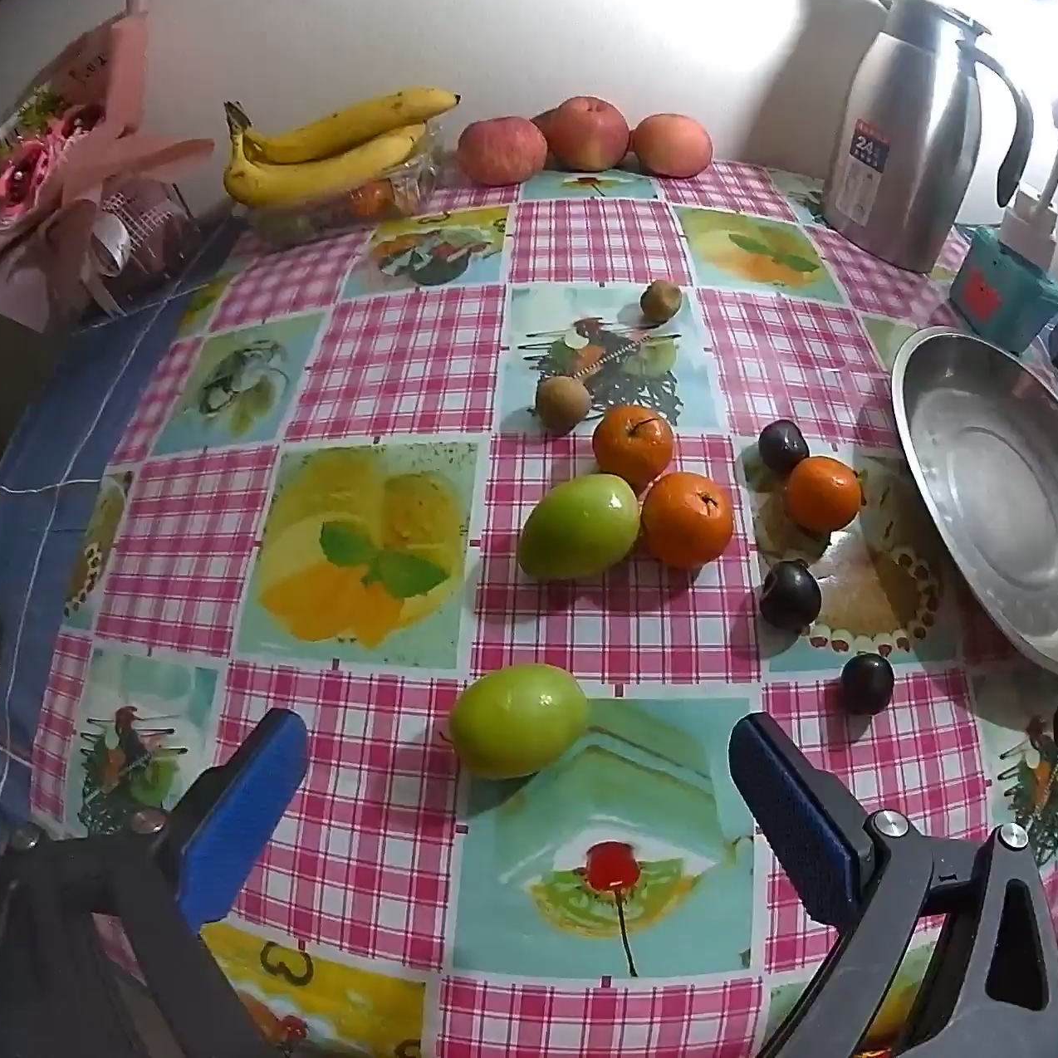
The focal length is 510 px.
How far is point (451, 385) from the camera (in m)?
0.27
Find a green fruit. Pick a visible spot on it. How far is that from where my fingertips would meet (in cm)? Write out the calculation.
Where the fingertips would meet: pixel (513, 696), depth ~ 13.1 cm
Green fruit: pixel (521, 714), depth ~ 16.6 cm
Forward = object depth - fingertip depth = 16.6 - 13.1 = 3.5 cm
Right of the fingertips ~ 0.3 cm
Down from the fingertips ~ 1.6 cm
Total distance = sqrt(forward**2 + right**2 + down**2) = sqrt(3.5**2 + 0.3**2 + 1.6**2) = 3.9 cm
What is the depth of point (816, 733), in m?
0.18
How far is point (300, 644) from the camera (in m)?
0.22
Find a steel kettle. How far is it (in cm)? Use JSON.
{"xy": [872, 198], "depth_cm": 25.7}
